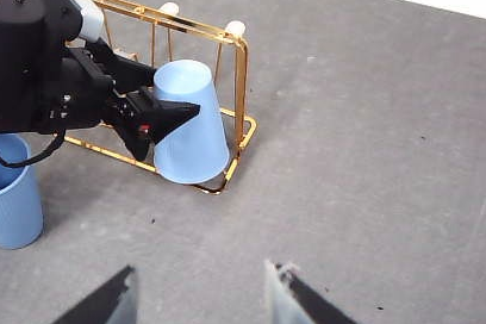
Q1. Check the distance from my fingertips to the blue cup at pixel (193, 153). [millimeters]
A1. That's about 412 millimeters.

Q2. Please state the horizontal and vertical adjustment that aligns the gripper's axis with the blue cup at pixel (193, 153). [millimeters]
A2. The gripper should go 18 millimeters left and 101 millimeters down.

